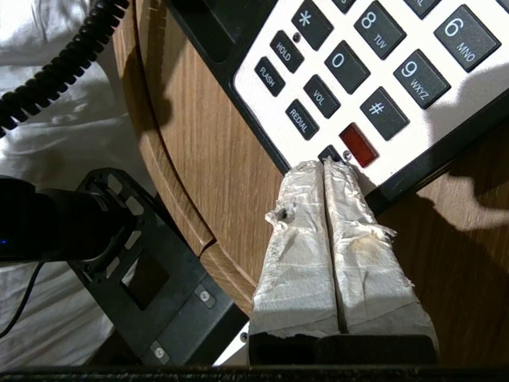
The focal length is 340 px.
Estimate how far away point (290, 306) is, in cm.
7.0
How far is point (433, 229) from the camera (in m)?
0.15
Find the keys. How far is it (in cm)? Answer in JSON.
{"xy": [353, 69], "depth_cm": 12.8}
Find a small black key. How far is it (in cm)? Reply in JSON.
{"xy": [328, 153], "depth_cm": 14.0}
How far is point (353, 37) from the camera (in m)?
0.13
